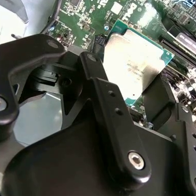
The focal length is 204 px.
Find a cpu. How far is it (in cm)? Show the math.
Pixel: (131, 59)
Opposite edges: (104, 48), (152, 80)
Size in pixels = sqrt((152 - 104)^2 + (80 - 48)^2) = 58 px
True size ≈ 4.7 cm
Distance from the camera = focal length * true size / size in pixels = 204 * 4.7 / 58 = 16.5 cm
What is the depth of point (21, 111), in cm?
31.3
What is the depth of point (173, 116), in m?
0.124
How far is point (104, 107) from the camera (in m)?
0.083
